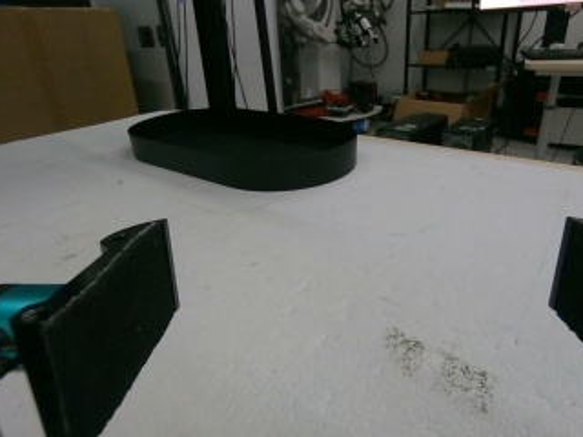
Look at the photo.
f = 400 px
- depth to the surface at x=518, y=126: 249.4 centimetres
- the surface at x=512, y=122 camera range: 250.8 centimetres
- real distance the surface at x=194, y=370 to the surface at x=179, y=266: 9.0 centimetres
